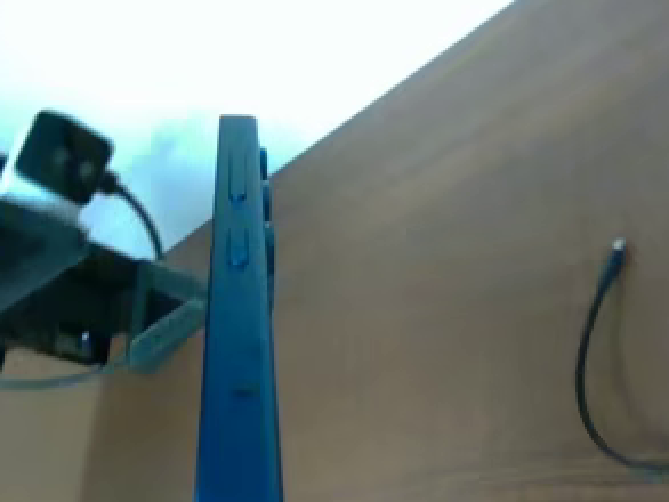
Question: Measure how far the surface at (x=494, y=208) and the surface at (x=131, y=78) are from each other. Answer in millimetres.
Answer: Best guess: 404 mm.

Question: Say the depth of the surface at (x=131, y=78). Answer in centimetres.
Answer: Approximately 75.7 cm.

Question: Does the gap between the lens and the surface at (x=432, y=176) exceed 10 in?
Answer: yep

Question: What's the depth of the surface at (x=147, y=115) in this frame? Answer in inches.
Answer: 31.8 in.

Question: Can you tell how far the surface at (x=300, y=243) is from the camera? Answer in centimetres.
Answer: 77.8 cm.

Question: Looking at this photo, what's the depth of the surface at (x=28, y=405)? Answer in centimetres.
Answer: Maybe 101.3 cm.

